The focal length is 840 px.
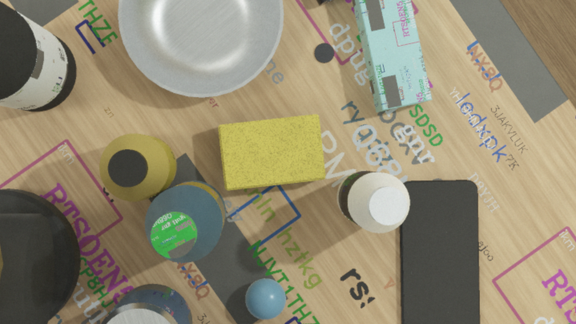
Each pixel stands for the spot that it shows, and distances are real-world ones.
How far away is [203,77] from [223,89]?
32 mm

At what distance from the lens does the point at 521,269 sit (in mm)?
809

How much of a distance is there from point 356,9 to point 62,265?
356 mm

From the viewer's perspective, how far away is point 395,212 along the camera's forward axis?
2.166ft

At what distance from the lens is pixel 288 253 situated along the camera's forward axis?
797mm

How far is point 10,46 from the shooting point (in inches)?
23.03

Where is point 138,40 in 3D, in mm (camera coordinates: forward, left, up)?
(767, 136, 111)

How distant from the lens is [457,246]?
0.797 meters

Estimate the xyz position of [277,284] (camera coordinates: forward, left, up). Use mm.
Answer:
(773, 10, -112)

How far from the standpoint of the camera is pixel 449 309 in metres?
0.797

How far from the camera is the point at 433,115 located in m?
0.803

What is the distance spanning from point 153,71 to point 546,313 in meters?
0.436

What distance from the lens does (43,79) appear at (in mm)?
674

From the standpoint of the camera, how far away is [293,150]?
2.502ft

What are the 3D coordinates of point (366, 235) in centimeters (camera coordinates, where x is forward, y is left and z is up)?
(80.1, -7.5, -7.0)
